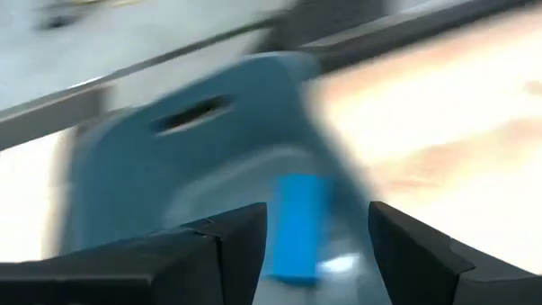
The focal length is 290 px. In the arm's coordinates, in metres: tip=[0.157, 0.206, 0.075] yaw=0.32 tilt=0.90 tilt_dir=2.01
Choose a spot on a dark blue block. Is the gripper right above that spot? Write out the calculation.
Dark blue block: at (297, 225)
Where the gripper would land: (327, 267)
Offset right in the picture ≈ -0.016 m
Offset up in the picture ≈ 0.020 m
Picture right, in the arm's axes = (cos(yaw), sin(yaw)) = (cos(0.32), sin(0.32)) = (0.949, 0.315)
Picture up, in the arm's axes = (-sin(yaw), cos(yaw)) = (-0.315, 0.949)
Move = offset right · picture right + offset up · picture up = -0.016 · (0.949, 0.315) + 0.020 · (-0.315, 0.949) = (-0.021, 0.014) m
Goal = tip + move = (0.157, 0.206) + (-0.021, 0.014) = (0.136, 0.220) m
Distance to move = √((-0.021)² + 0.014²) = 0.025 m
Lined up (within 0.02 m)? 0.025 ≥ 0.02, so no
